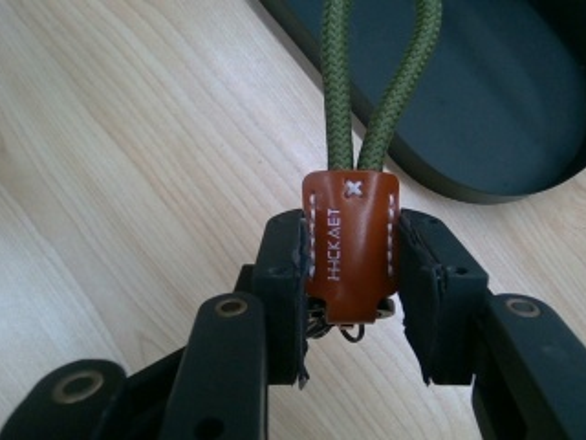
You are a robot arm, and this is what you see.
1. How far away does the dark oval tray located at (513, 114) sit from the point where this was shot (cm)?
Its depth is about 25.7 centimeters.
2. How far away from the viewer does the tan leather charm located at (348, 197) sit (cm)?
Estimated at 8.4 centimeters.
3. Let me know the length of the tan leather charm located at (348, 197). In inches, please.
1.3 inches, roughly.
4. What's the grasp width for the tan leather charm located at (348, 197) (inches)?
Maybe 0.8 inches.
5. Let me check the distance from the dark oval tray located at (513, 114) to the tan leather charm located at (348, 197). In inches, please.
About 8.7 inches.
